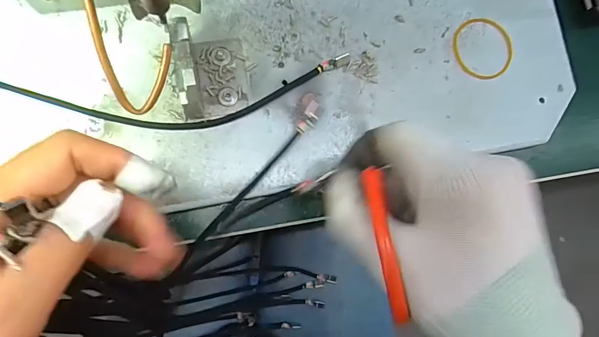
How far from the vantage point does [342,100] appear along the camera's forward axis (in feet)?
0.900

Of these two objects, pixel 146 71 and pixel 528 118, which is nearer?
pixel 146 71

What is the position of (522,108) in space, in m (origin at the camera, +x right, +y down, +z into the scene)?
(0.166, -0.045, 0.297)

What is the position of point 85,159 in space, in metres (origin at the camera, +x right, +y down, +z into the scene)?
(-0.089, -0.004, 0.165)

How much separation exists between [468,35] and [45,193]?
0.286 m

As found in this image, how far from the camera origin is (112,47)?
0.255 m

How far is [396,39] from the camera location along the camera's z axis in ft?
0.939

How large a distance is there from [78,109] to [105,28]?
55 mm

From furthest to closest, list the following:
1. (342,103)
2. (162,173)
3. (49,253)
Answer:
(342,103)
(162,173)
(49,253)

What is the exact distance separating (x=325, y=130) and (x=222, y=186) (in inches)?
3.08

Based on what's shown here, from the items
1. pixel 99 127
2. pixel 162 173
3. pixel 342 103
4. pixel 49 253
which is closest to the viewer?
pixel 49 253

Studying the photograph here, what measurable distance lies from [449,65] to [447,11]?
0.136 ft

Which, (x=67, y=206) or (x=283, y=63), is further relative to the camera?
(x=283, y=63)

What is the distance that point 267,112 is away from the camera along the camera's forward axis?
265 mm

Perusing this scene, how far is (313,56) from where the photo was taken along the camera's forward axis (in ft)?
0.904

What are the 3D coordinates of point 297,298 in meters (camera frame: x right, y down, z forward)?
(-0.002, 0.151, 0.463)

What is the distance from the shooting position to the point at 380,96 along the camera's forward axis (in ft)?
0.913

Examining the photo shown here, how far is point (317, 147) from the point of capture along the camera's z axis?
0.872 ft

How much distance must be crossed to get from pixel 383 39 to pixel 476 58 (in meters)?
0.072

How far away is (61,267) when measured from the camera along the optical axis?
0.149 meters

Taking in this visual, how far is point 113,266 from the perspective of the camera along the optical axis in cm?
20.3

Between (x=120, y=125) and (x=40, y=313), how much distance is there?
0.132 metres

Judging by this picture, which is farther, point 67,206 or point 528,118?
point 528,118
